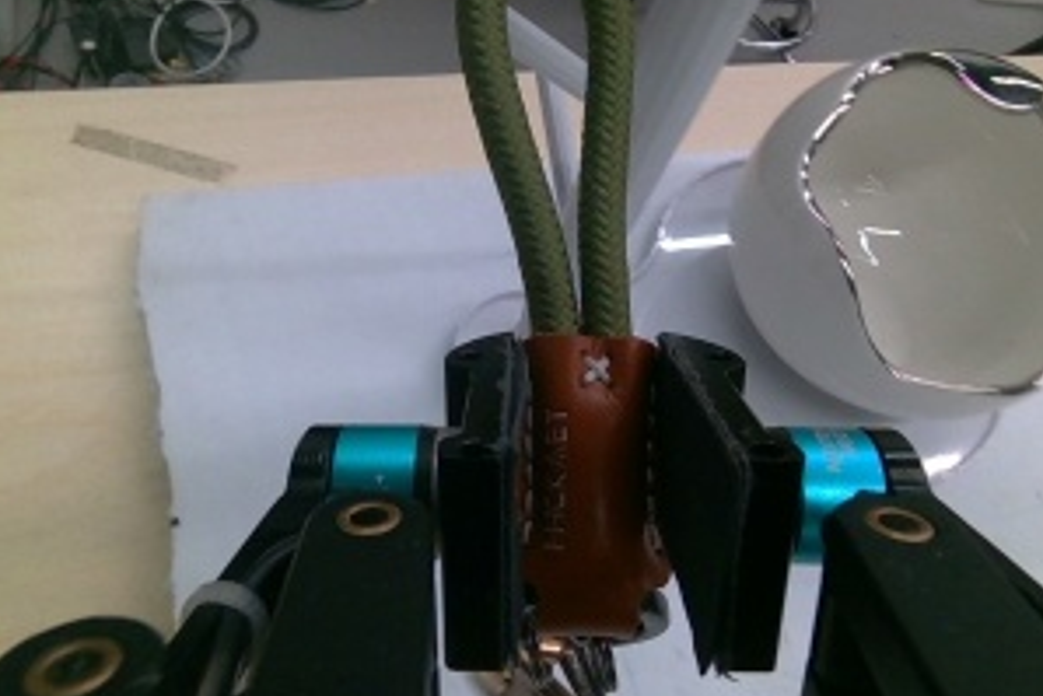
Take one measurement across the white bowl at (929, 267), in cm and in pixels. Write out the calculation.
Real size ≈ 12.3 cm
Opposite edges: (892, 59), (953, 414)
Size in the image = √((953 - 892)² + (414 - 59)²) = 360 px
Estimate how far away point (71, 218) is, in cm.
30.9
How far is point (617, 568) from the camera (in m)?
0.097
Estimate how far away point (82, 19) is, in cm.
114.9
